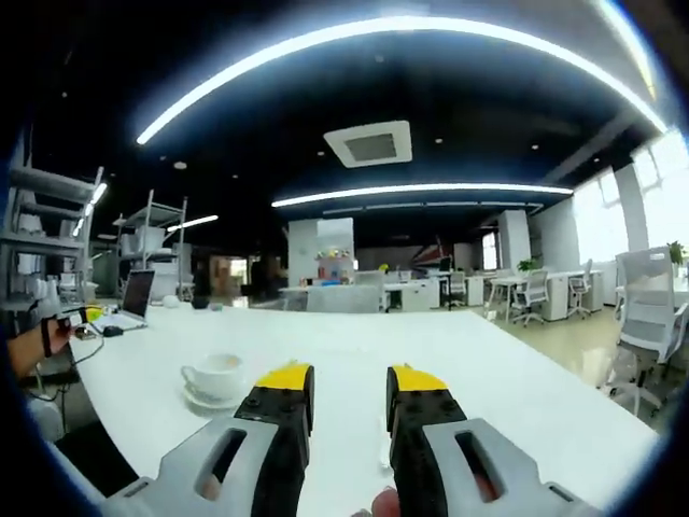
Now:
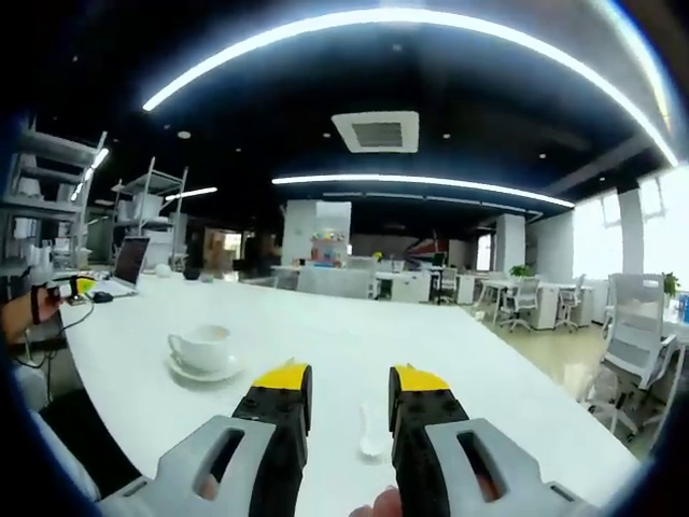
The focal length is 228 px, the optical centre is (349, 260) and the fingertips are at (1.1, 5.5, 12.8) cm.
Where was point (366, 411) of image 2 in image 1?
[382, 425]
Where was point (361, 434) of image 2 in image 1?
[378, 448]
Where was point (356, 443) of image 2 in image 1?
[375, 457]
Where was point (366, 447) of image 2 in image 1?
[384, 461]
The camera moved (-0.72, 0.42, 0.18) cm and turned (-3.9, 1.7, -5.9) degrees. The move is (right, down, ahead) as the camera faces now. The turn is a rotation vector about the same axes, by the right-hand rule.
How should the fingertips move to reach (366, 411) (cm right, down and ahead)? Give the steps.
In image 1: (382, 425)
Lens distortion: too large to triangulate
Estimated depth ~ 27.3 cm
Right of the camera ~ 2.4 cm
Down from the camera ~ 21.7 cm
Offset = (right, down, depth) - fingertips = (2.4, 21.7, 27.3) - (1.1, 5.5, 12.8) = (1.3, 16.2, 14.5) cm
Would closing now pinch that exact spot? no
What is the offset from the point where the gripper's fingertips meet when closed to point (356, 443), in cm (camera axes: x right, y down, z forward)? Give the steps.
In image 1: (375, 457)
Lens distortion: too large to triangulate
Estimated depth ~ 20.6 cm
Right of the camera ~ 0.9 cm
Down from the camera ~ 21.7 cm
Offset = (right, down, depth) - fingertips = (0.9, 21.7, 20.6) - (1.1, 5.5, 12.8) = (-0.2, 16.2, 7.8) cm
Would closing now pinch that exact spot? no
